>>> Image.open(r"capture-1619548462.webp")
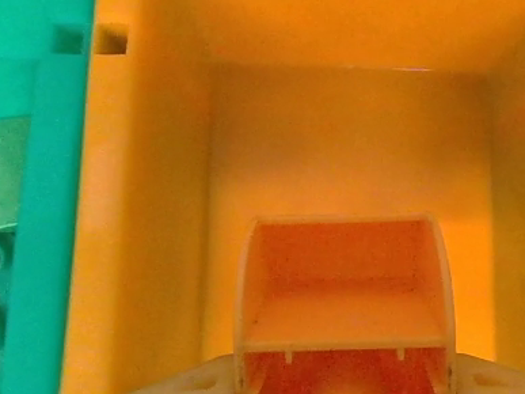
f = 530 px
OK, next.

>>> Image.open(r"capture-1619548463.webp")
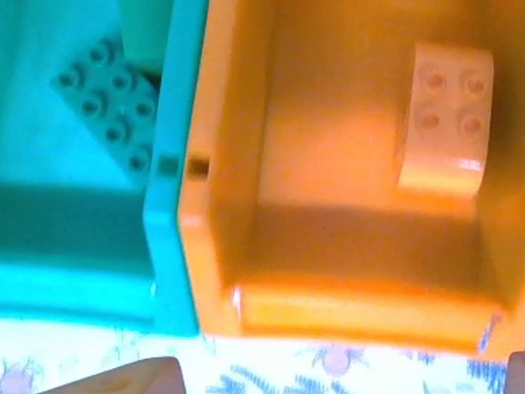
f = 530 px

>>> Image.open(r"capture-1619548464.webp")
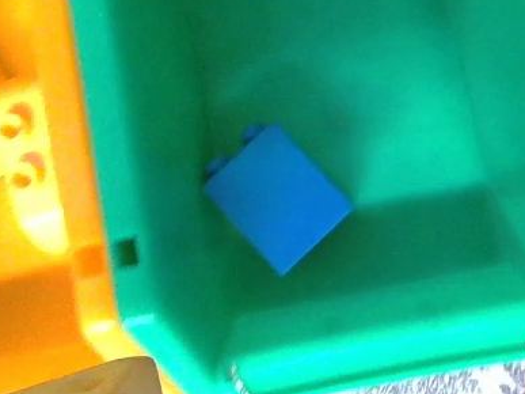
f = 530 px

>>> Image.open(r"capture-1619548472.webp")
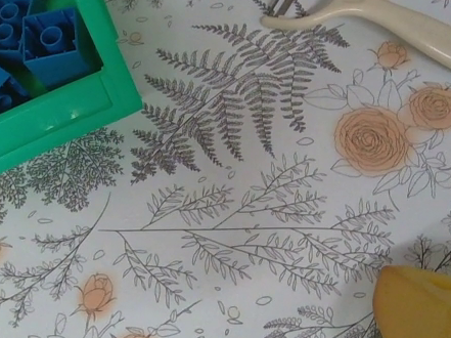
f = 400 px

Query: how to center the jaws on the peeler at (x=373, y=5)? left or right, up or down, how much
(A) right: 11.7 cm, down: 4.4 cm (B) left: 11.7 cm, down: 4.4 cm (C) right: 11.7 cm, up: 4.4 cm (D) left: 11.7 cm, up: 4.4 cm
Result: C
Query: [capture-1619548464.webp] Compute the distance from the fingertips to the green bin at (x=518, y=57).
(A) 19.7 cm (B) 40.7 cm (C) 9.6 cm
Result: C
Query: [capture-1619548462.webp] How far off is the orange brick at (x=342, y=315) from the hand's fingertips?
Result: 1.4 cm
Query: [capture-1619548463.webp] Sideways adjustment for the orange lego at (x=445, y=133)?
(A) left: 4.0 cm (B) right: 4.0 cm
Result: B
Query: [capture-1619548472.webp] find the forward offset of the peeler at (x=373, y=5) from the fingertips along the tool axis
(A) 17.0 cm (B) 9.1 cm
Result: A
